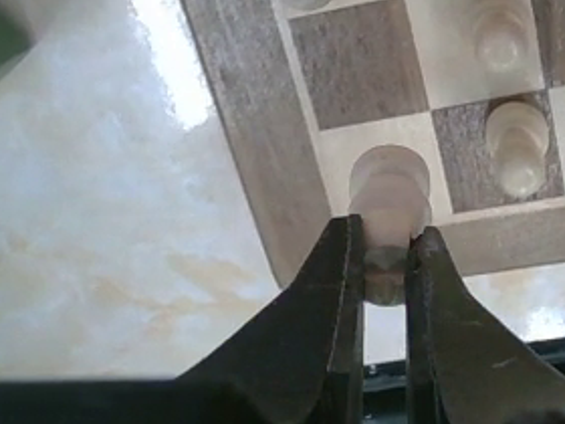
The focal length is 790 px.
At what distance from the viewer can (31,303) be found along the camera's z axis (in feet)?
0.957

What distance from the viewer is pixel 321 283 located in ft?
0.368

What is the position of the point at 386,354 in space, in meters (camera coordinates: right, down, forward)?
(0.014, 0.019, 0.105)

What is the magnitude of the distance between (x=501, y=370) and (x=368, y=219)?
0.067m

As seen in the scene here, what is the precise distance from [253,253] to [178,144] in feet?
0.142

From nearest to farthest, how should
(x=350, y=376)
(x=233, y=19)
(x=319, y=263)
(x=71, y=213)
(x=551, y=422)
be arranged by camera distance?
1. (x=551, y=422)
2. (x=350, y=376)
3. (x=319, y=263)
4. (x=233, y=19)
5. (x=71, y=213)

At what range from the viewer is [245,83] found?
206 mm

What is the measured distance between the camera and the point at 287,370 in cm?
8.3

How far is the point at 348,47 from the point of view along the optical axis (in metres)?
0.195

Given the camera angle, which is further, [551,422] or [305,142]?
[305,142]

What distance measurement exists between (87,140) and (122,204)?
0.024m

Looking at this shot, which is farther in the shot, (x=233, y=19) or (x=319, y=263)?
(x=233, y=19)

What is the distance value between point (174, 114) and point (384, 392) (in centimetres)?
15.1

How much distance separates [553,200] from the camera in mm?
203

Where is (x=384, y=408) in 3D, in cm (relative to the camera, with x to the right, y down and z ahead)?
(1.4, 2.7, 11.1)

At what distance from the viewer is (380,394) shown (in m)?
0.110

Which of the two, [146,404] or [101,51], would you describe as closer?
[146,404]

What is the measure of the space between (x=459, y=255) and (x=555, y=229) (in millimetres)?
28

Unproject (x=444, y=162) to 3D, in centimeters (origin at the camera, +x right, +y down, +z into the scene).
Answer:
(4.3, -1.3, 20.4)

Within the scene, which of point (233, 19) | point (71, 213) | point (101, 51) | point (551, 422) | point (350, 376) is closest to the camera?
point (551, 422)

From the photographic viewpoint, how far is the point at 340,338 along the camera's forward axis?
0.093 meters

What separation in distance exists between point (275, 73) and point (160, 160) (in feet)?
0.208

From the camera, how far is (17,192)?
0.269 m
